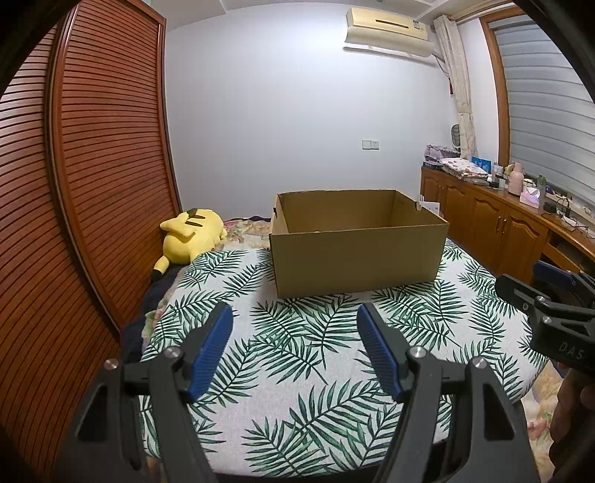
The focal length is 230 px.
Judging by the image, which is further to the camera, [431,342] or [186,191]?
[186,191]

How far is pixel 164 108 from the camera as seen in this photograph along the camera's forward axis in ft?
2.978

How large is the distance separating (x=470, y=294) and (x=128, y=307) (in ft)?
3.321

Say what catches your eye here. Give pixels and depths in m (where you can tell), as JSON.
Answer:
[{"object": "yellow plush toy", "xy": [192, 232], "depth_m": 0.963}, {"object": "open brown cardboard box", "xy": [357, 257], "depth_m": 0.351}, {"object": "slatted wooden wardrobe", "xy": [93, 167]}, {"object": "leaf-patterned cloth", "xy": [298, 357], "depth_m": 0.279}]

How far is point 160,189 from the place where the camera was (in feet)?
3.157

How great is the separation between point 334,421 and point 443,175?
2.170 metres

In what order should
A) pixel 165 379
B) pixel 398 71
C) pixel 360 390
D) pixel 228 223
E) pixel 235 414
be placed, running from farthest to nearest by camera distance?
pixel 398 71 → pixel 228 223 → pixel 360 390 → pixel 235 414 → pixel 165 379

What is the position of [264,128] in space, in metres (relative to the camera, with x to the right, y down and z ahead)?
(-0.278, -1.066, 1.847)

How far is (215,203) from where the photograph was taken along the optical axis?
216.0cm

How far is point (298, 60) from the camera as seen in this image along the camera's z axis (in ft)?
5.067

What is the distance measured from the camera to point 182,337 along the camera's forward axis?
0.309 metres

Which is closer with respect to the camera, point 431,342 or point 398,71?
point 431,342

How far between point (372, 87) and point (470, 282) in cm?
208.1

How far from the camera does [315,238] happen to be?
1.089 ft

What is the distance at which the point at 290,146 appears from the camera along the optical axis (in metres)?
1.945

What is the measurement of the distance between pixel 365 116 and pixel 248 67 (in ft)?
3.860

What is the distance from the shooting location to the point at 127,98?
60.0cm

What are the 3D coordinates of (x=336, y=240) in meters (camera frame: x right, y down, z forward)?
(0.060, -0.010, 0.335)
